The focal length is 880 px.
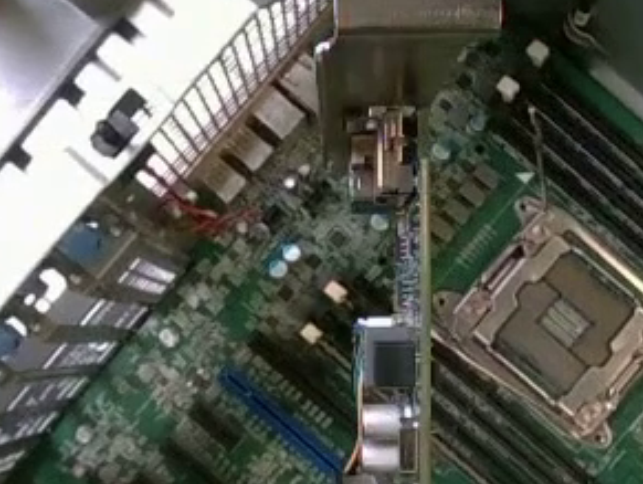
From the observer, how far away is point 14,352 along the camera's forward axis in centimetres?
27.5

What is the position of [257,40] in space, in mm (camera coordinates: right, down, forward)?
(-21, -64, 291)

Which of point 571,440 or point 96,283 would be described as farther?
point 571,440

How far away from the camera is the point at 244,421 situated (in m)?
0.38

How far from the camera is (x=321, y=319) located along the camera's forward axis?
1.248ft

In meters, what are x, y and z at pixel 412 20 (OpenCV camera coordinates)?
(0.014, -0.035, 0.144)

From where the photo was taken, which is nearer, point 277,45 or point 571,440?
point 277,45

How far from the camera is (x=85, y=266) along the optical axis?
0.915ft

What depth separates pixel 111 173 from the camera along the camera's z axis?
0.804 feet

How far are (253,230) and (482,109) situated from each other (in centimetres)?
11.5

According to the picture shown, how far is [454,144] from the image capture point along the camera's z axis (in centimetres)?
39.6

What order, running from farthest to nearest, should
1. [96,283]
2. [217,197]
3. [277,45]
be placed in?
[217,197] → [277,45] → [96,283]

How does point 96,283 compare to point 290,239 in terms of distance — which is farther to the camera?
point 290,239

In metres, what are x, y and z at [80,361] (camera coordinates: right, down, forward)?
(-0.096, 0.048, 0.346)

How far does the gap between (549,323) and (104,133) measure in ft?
0.74

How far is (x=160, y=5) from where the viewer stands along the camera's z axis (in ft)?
1.40

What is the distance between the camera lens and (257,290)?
39.0cm

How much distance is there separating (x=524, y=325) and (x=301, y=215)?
0.11 metres

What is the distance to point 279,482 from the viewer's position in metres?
0.38

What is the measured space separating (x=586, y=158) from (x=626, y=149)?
1.7 centimetres

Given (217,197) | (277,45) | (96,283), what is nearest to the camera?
(96,283)

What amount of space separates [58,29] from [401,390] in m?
0.32

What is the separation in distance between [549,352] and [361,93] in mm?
251
